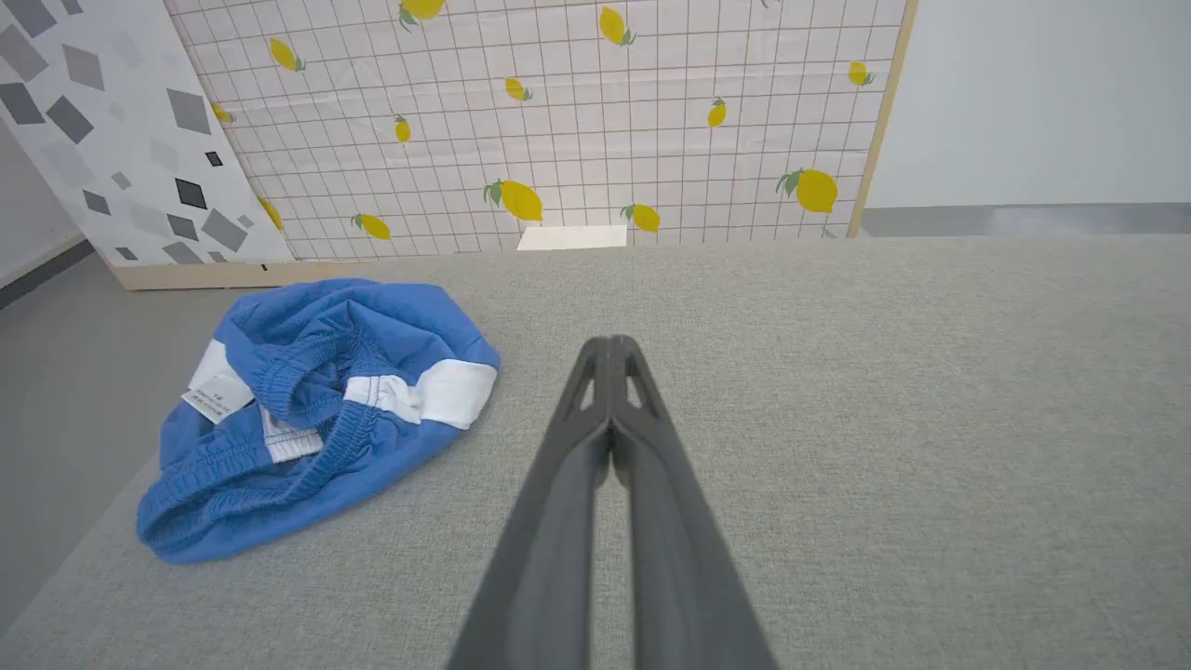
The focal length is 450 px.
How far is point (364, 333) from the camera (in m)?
0.28
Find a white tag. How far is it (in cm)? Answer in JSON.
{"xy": [220, 394], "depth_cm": 25.8}
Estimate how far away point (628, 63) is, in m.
0.77
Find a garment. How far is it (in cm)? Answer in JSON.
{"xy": [361, 356], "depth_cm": 28.1}
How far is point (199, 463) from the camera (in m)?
0.22
